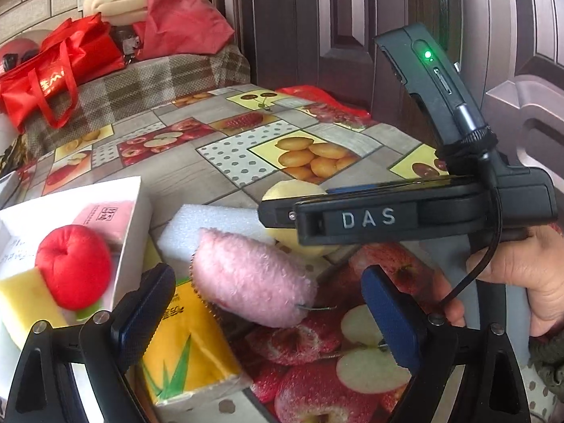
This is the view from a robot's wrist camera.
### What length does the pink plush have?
I'd say 0.06 meters.

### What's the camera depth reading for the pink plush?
The camera is 0.11 meters from the pink plush.

